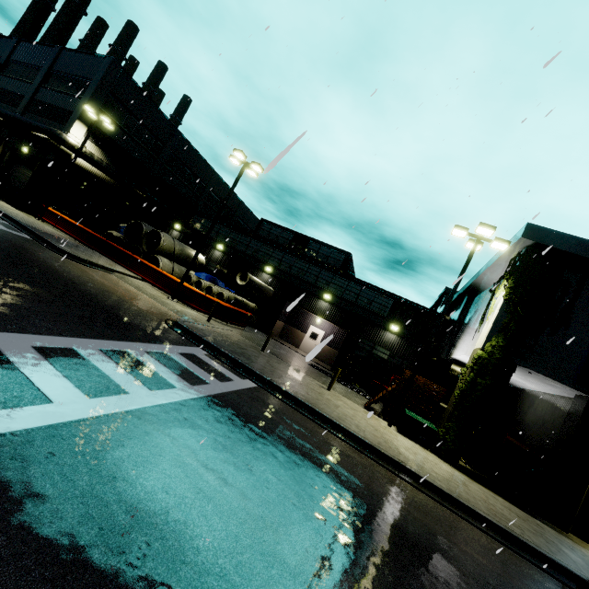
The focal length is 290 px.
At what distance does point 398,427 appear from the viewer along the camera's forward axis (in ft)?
44.2

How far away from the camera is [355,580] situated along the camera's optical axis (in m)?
3.98

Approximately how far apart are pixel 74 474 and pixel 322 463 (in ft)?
16.9

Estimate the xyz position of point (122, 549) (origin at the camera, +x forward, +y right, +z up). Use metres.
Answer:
(2.88, -1.68, -2.50)

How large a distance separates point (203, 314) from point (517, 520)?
17.4 meters

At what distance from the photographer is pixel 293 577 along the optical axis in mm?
3537

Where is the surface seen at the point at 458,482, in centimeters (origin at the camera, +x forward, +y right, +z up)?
(1012, 564, -647)

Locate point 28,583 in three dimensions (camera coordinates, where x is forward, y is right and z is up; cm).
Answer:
(229, -207, -225)

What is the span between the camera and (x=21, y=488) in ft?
9.74

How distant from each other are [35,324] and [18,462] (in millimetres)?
4432

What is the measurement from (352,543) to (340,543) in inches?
11.1

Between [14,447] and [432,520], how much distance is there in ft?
26.8

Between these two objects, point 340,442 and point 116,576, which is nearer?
point 116,576

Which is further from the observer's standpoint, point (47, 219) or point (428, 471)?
point (47, 219)

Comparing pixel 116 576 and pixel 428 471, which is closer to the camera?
pixel 116 576

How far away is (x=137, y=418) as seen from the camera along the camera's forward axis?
5.05 m

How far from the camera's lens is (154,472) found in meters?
4.05

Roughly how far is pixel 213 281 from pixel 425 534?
21178mm

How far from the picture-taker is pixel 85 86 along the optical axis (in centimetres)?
2595

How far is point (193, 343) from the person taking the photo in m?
11.5

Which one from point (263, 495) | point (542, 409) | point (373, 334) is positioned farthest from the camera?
point (373, 334)

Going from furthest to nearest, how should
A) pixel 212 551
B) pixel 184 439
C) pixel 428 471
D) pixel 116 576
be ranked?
pixel 428 471, pixel 184 439, pixel 212 551, pixel 116 576

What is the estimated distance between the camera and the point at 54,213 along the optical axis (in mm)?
24094
